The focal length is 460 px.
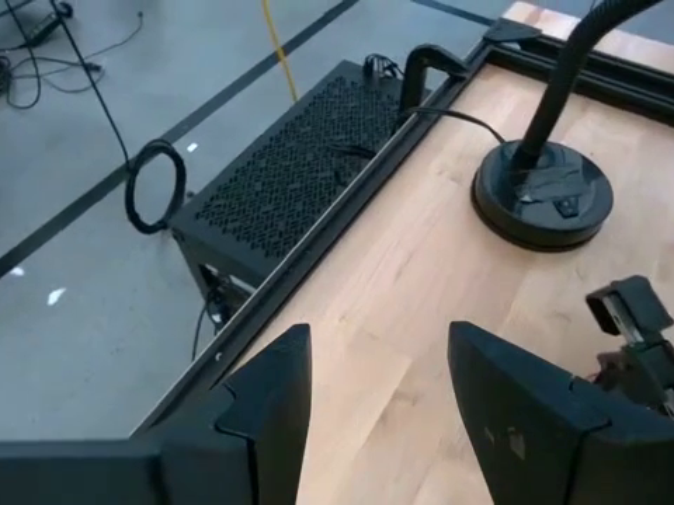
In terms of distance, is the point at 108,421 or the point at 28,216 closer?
the point at 108,421

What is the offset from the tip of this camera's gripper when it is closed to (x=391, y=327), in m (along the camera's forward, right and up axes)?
(0.259, 0.034, -0.041)

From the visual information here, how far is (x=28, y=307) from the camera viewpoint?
1.303 m

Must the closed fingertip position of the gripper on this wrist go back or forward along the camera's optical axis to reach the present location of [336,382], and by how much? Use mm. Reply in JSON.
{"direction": "forward", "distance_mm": 231}

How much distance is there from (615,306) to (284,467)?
0.892ft

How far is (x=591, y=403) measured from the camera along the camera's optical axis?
0.065 metres

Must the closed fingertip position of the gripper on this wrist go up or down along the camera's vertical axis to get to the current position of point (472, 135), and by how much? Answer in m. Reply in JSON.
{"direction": "up", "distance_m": 0.151}

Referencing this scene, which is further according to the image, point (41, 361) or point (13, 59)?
point (13, 59)

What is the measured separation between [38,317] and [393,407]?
4.303 ft

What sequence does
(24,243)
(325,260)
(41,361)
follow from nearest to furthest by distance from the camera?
(325,260), (41,361), (24,243)

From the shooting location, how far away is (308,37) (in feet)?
7.259

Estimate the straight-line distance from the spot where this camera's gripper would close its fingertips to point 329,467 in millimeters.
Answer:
233

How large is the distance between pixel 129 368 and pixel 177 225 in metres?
0.615

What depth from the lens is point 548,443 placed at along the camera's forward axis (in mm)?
65

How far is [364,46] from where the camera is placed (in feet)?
7.087

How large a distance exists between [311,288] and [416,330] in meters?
0.094

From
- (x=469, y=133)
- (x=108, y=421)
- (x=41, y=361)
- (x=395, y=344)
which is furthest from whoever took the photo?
(x=41, y=361)

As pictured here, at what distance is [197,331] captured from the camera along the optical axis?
1.246 metres

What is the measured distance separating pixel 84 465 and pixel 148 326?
1349 mm

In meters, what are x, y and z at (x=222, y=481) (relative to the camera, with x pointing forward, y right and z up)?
(0.048, -0.012, -0.024)

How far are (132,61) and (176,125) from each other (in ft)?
1.770

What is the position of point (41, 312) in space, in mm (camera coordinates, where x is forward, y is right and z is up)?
(1297, -854, -173)

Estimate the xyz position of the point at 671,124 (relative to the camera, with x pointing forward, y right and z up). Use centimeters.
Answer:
(52.2, 38.6, 14.8)

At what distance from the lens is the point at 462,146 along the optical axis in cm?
49.6

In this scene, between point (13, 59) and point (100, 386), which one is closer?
point (100, 386)

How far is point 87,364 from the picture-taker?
120.4 centimetres

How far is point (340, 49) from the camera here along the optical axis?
84.46 inches
